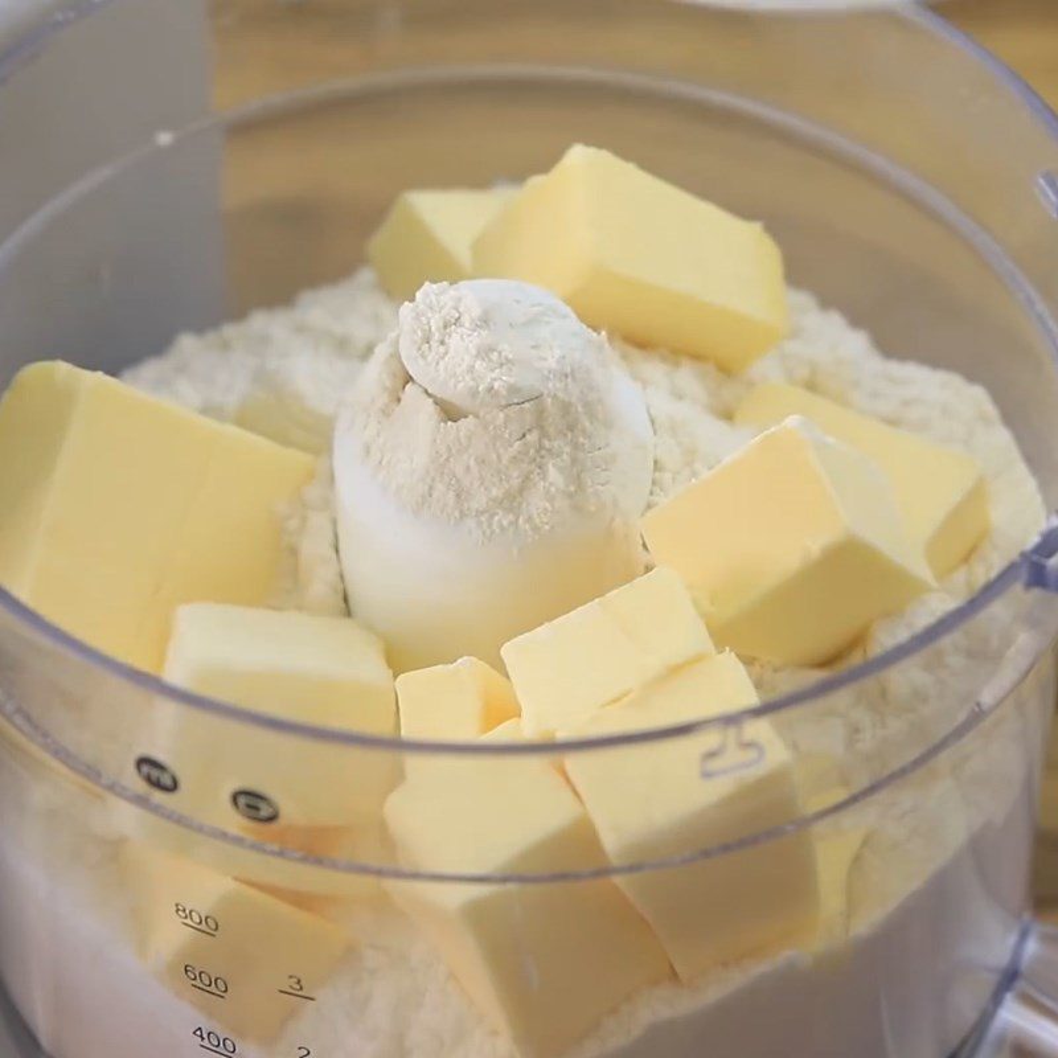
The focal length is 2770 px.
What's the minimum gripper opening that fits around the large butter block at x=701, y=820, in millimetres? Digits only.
28
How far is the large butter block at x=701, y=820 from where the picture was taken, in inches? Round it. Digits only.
15
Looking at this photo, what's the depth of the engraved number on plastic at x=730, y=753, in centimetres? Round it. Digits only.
39
